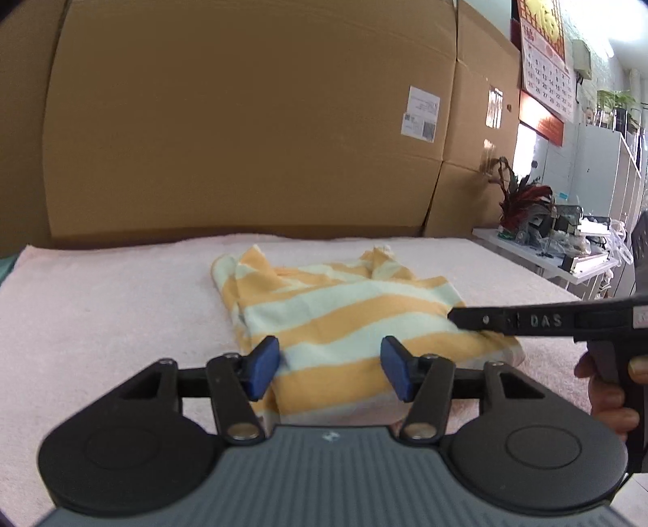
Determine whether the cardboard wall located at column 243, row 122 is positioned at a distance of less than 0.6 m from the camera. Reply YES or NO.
YES
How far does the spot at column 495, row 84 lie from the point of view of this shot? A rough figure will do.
Its depth is about 0.52 m.
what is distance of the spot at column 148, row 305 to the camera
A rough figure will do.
Its depth is about 0.24 m.
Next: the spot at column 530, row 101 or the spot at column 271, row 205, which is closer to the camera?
The spot at column 271, row 205 sits closer.
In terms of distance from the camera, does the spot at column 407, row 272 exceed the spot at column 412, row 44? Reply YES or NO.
NO
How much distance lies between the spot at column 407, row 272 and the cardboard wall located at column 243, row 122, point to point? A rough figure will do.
The distance is about 0.29 m.
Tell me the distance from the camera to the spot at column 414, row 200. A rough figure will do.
Looks like 0.54 m.
